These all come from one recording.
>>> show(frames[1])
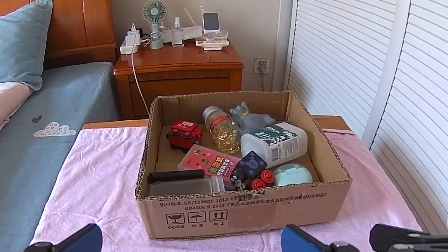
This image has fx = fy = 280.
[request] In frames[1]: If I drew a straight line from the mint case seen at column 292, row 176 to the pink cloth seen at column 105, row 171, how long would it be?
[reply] Around 28.8 centimetres.
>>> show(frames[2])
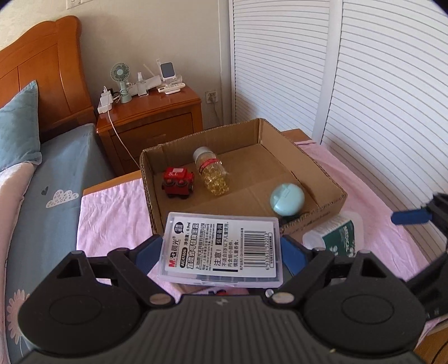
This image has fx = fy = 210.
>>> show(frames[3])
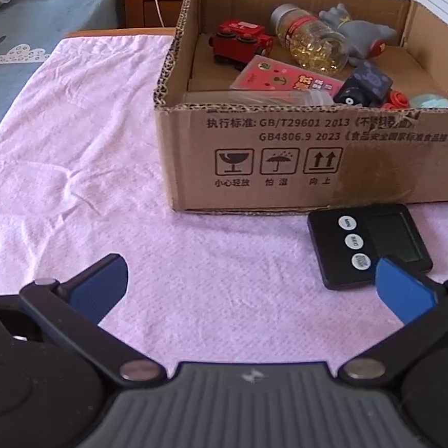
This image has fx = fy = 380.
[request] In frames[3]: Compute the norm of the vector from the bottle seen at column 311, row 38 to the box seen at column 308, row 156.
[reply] roughly 15.3 centimetres
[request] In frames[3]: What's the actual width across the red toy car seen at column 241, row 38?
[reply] Probably around 5.5 centimetres.
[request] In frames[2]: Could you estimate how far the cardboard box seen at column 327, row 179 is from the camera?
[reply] Its depth is about 27.9 centimetres.
